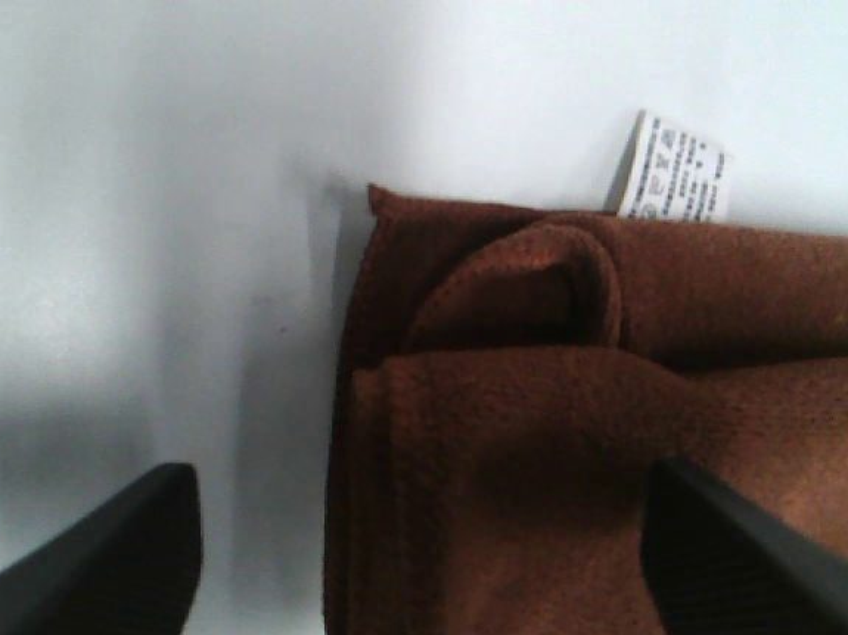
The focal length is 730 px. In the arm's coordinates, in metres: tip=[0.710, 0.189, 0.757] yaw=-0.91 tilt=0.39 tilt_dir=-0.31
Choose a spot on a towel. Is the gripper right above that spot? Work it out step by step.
Towel: pixel (494, 566)
Where the gripper would land: (421, 512)
Gap right in the picture ≈ 0.009 m
Gap up in the picture ≈ -0.005 m
Picture right, in the arm's axes = (cos(yaw), sin(yaw)) = (cos(-0.91), sin(-0.91)) = (0.614, -0.790)
Picture up, in the arm's axes = (-sin(yaw), cos(yaw)) = (0.790, 0.614)
Move = gap right × picture right + gap up × picture up = 0.009 × (0.614, -0.790) + (-0.005) × (0.790, 0.614) = (0.002, -0.010) m
Target = tip + move = (0.710, 0.189) + (0.002, -0.010) = (0.712, 0.179) m
Length of the move = √(0.002² + (-0.010)²) = 0.010 m
Lined up (within 0.02 m)? 0.010 < 0.02, so yes
